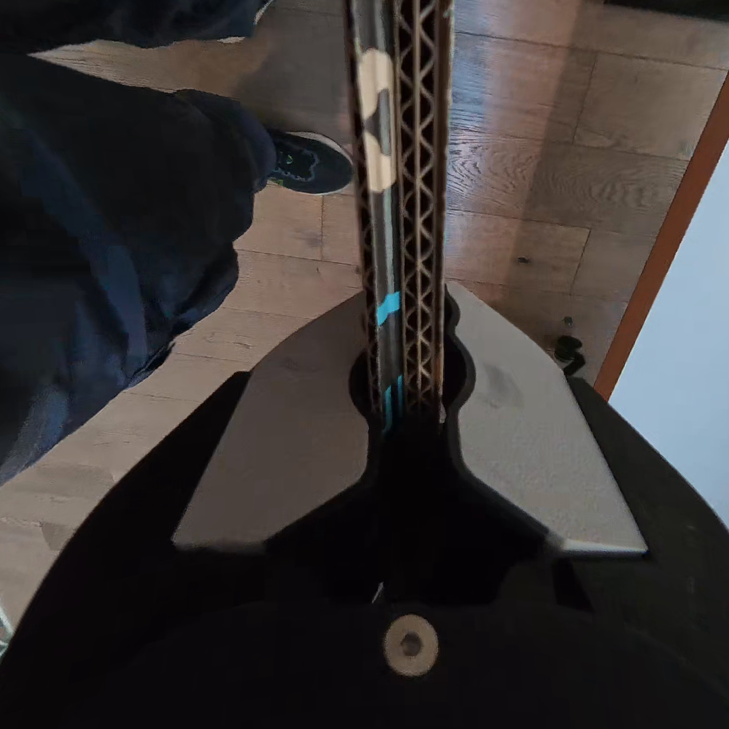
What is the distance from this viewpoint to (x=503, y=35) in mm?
779

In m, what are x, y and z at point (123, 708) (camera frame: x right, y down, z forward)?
(-0.022, 0.033, 0.051)

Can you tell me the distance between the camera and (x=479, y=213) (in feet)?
3.193

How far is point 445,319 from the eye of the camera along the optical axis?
11.1 centimetres

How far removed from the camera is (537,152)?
883mm

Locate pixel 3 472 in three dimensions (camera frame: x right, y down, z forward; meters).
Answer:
(-0.206, 0.059, 0.302)

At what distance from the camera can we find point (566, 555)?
63mm

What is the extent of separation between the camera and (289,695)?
5.0 centimetres

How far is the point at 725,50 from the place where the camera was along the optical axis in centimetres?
72.7

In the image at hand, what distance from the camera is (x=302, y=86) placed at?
88.9cm

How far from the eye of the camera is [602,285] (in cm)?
102.5

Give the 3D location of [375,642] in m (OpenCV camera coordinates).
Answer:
(0.002, 0.030, 0.053)
